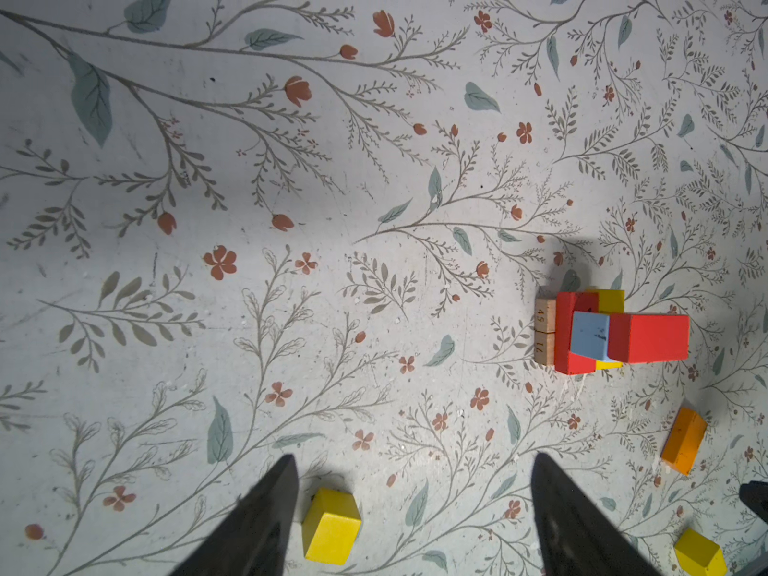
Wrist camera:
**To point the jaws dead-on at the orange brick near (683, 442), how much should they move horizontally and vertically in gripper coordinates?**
The sideways and vertical offset from the gripper's axis to the orange brick near (683, 442) is 0.279 metres right and 0.194 metres down.

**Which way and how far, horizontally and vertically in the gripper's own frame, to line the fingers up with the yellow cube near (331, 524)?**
To line the gripper up with the yellow cube near (331, 524) in its own frame, it should move 0.046 metres left and 0.109 metres down.

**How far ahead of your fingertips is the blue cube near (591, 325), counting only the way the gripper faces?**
The blue cube near (591, 325) is 0.132 metres ahead.

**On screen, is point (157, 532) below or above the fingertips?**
In the image, point (157, 532) is below the fingertips.

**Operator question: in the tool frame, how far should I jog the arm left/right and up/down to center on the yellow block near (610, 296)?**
The sideways and vertical offset from the gripper's axis to the yellow block near (610, 296) is 0.162 metres right and 0.036 metres down.

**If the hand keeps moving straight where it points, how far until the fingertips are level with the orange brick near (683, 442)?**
0.166 metres forward.

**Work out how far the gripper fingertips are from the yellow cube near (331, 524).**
The yellow cube near (331, 524) is 0.128 metres away.

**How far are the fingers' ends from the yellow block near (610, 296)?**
The fingertips are 0.237 metres from the yellow block near (610, 296).

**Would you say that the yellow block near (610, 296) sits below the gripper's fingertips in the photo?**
No.

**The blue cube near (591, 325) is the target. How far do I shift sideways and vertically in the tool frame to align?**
The sideways and vertical offset from the gripper's axis to the blue cube near (591, 325) is 0.128 metres right and 0.038 metres down.

